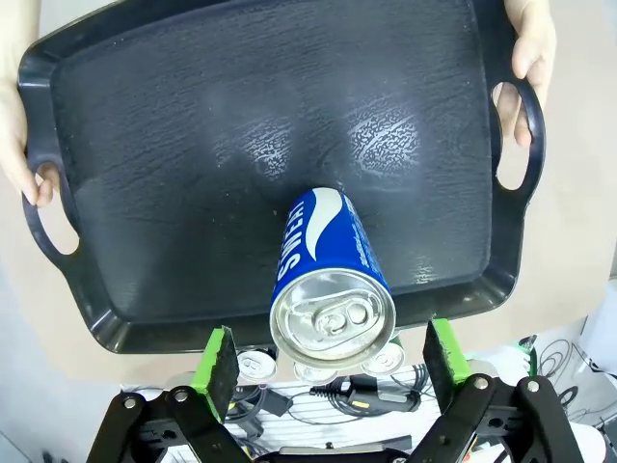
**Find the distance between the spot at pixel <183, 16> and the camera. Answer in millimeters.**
270

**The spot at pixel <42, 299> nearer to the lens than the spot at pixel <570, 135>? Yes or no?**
No.

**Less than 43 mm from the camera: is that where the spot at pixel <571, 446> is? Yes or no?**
No.

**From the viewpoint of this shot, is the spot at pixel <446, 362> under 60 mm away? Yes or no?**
No.

